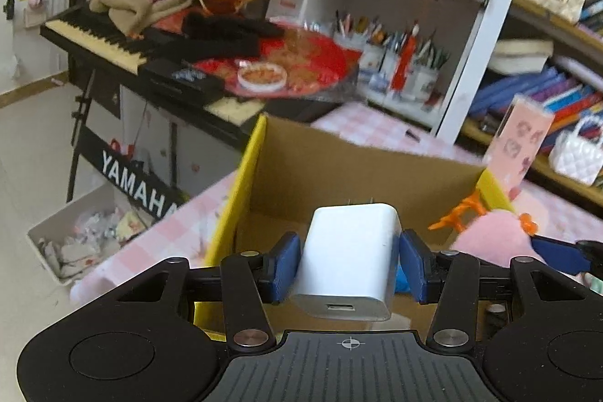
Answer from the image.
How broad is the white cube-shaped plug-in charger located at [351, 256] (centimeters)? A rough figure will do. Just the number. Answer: 4
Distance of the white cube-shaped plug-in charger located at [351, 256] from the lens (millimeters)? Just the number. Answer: 133
